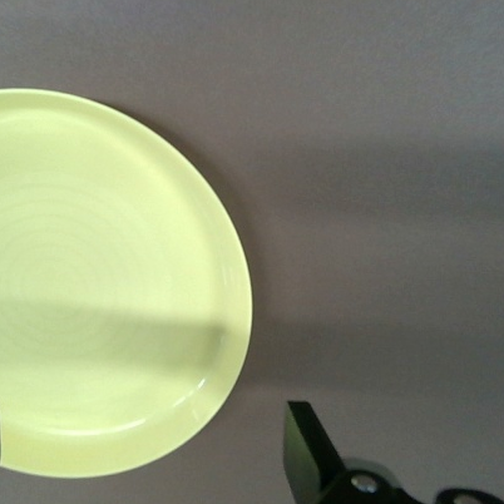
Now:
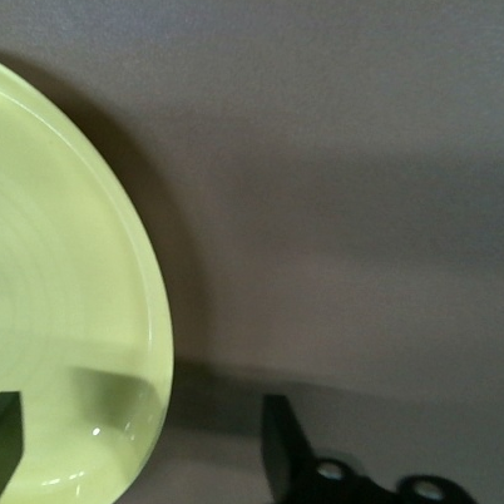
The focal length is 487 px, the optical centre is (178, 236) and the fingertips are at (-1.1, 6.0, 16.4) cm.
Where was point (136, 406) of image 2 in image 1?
[220, 349]
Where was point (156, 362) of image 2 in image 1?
[235, 316]
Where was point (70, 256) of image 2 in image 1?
[163, 244]
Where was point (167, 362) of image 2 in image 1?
[246, 314]
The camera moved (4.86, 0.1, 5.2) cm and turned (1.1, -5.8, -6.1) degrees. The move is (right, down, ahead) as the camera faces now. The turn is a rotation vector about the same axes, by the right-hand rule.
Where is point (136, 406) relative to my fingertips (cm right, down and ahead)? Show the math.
In image 1: (220, 349)
Lens distortion: small
With the camera's turn undone = (220, 349) rotated by (-1.1, 5.8, 6.1) degrees = (257, 367)
Disparity in x = 257 - 136 = 121 px
Pixels from centre = 257 - 178 = 79 px
Depth = (focal length * move right - pixels from centre * move ahead) / disparity = (487 * 4.86 - 79 * 5.2) / 121 = (2366.82 - 410.8) / 121 = 1956.02 / 121 = 16.2 cm
Right of the camera = (x - centre x) * depth / focal length = (136 - 178) * 16.2 / 487 = -1.4 cm
Down from the camera = (y - centre y) * depth / focal length = (406 - 236) * 16.2 / 487 = 5.7 cm
From the fingertips = (right, down, depth) - fingertips = (-1.4, 5.7, 16.2) - (-1.1, 6.0, 16.4) = (-0.3, -0.3, -0.2) cm
Between the fingers? yes
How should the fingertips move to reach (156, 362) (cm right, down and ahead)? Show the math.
In image 1: (235, 316)
Lens distortion: small
With the camera's turn undone = (235, 316) rotated by (-1.1, 5.8, 6.1) degrees = (276, 335)
Disparity in x = 276 - 156 = 120 px
Pixels from centre = 276 - 178 = 98 px
Depth = (focal length * move right - pixels from centre * move ahead) / disparity = (487 * 4.86 - 98 * 5.2) / 120 = (2366.82 - 509.6) / 120 = 1857.22 / 120 = 15.5 cm
Right of the camera = (x - centre x) * depth / focal length = (156 - 178) * 15.5 / 487 = -0.7 cm
Down from the camera = (y - centre y) * depth / focal length = (362 - 236) * 15.5 / 487 = 4.0 cm
From the fingertips = (right, down, depth) - fingertips = (-0.7, 4.0, 15.5) - (-1.1, 6.0, 16.4) = (0.4, -2.0, -0.9) cm
Between the fingers? no
